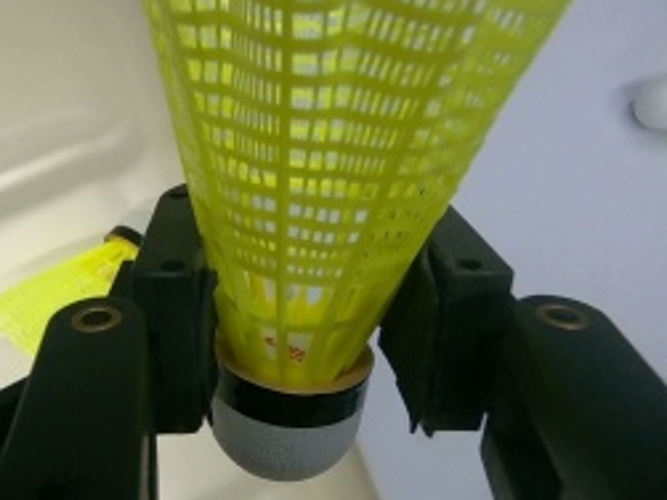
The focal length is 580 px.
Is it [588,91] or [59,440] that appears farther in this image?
[588,91]

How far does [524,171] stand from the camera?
1.035ft

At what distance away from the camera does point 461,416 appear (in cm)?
8.9

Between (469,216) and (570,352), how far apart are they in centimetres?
23.6

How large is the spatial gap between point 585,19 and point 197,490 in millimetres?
317

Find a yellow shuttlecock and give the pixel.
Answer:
(317, 182)

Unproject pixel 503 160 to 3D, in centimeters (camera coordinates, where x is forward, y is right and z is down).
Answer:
(31.4, 8.7, -4.6)

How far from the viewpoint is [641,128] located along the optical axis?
0.334 m

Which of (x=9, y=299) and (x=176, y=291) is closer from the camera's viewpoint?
(x=176, y=291)

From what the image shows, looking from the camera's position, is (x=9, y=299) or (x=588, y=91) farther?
(x=588, y=91)

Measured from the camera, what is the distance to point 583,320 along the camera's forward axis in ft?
0.267

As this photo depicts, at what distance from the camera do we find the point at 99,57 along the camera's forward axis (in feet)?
0.774

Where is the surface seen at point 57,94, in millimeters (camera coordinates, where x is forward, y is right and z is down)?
(248, -126, -71)

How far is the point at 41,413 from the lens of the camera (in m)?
0.057

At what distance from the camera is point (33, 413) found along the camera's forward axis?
5.7 cm

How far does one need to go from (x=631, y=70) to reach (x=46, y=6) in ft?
0.985

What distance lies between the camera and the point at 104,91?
0.252m

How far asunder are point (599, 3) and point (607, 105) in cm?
5.9
